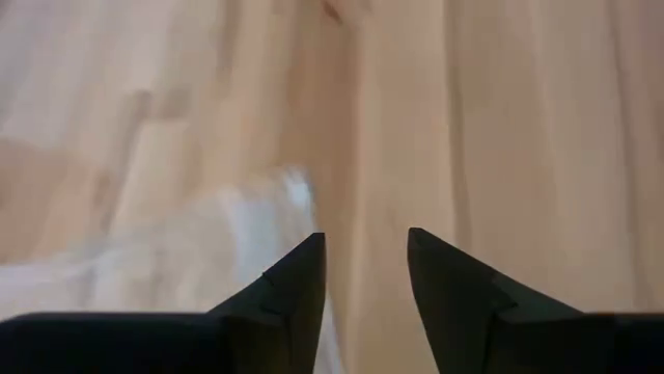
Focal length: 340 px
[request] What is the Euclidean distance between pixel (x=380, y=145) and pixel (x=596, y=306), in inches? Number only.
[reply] 4.8
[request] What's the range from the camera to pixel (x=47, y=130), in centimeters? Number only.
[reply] 29.7
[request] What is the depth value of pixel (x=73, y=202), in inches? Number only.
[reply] 10.0
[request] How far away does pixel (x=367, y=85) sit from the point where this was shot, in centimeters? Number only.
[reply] 20.8
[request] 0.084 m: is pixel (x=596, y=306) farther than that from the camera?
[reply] yes
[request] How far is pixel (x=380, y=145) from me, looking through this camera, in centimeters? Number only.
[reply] 19.1
